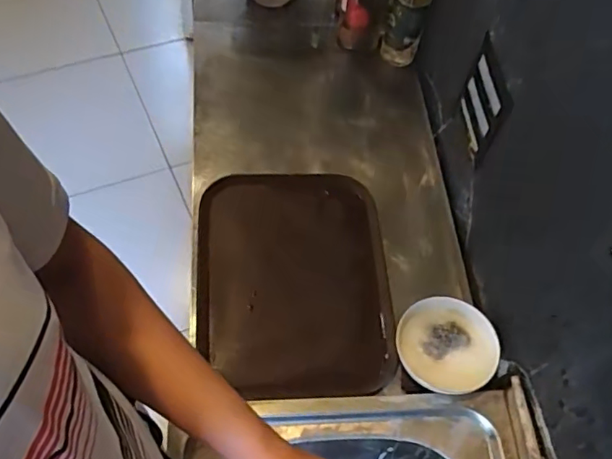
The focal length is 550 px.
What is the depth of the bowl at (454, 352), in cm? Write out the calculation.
Edges: (395, 347), (500, 347)
Actual size ~ 16.0 cm
Size in the image = 500 - 395 = 105 px
Depth = focal length * actual size / size in the image = 550 * 16.0 / 105 = 83.8 cm
